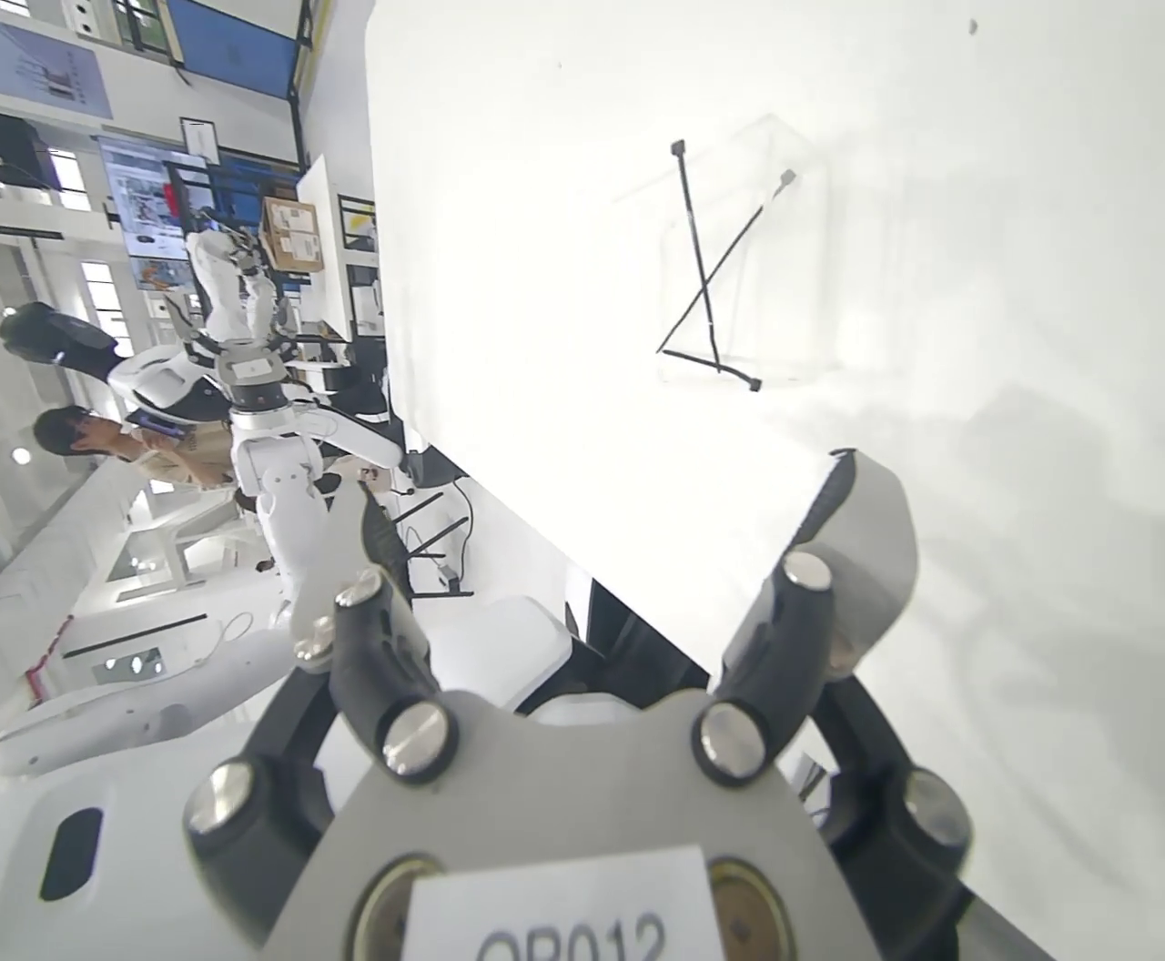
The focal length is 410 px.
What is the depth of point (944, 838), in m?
0.060
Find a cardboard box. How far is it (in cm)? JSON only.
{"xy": [288, 235], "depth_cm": 154.5}
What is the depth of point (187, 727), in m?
0.544
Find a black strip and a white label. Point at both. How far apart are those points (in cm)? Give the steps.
Black strip: pixel (184, 622), depth ≈ 435.4 cm
White label: pixel (624, 905), depth ≈ 4.2 cm
Offset across the image ≈ 472.4 cm
Depth offset = 435.4 - 4.2 = 431.2 cm
Straight-line distance = √(offset across the image² + depth offset²) = √(472.4² + 431.2²) = 639.6 cm
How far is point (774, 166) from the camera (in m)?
0.178
